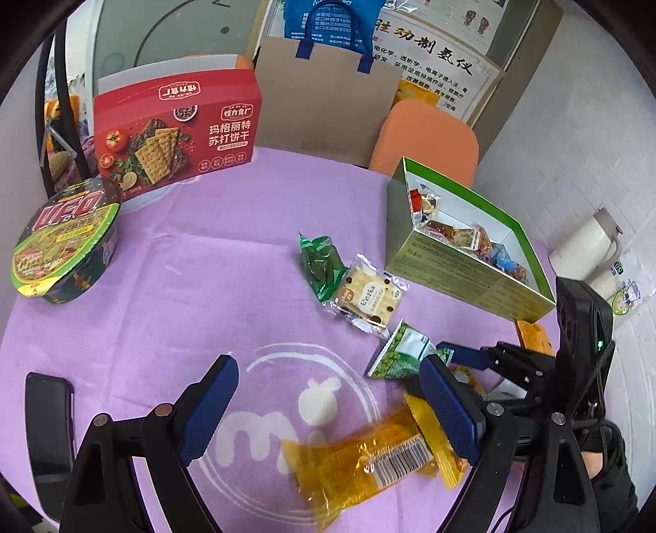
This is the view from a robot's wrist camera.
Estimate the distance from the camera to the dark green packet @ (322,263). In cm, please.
23.3
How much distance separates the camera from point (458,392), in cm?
7.9
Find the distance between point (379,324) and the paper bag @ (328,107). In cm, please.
68.4
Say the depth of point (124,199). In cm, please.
23.7
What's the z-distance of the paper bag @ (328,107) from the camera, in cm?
60.7
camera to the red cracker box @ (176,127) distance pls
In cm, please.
22.3
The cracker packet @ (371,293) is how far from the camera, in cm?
24.8
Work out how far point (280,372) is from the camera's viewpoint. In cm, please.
19.2
